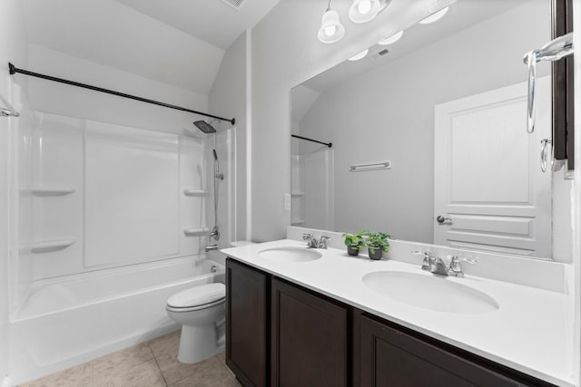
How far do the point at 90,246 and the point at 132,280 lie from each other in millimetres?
490

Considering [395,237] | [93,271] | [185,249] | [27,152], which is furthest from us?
[185,249]

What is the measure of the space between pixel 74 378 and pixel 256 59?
8.85 ft

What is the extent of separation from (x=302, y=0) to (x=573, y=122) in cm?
175

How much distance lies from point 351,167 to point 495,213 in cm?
72

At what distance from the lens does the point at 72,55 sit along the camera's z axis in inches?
81.4

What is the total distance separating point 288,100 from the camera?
1.82 meters

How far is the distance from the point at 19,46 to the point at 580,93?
2.82 metres

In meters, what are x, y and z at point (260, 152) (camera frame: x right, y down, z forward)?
(-0.27, -0.37, 2.09)

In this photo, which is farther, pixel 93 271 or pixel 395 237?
pixel 93 271

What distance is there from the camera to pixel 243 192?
87.1 inches

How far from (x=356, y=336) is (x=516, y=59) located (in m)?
1.14

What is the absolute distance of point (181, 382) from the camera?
1.43 meters

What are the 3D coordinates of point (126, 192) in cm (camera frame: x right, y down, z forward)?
(-166, -1, 236)

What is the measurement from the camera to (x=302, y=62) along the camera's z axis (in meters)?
1.71

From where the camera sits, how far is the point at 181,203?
2695 mm

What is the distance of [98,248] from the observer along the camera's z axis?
2180mm

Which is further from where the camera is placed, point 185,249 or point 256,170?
point 185,249

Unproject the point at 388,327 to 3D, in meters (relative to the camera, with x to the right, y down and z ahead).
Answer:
(0.28, 0.38, 0.66)

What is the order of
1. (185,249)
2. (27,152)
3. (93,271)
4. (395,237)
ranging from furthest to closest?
(185,249) > (93,271) > (27,152) > (395,237)

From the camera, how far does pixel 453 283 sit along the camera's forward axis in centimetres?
87

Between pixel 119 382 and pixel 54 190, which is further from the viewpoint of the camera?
pixel 54 190

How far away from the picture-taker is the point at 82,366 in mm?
1571
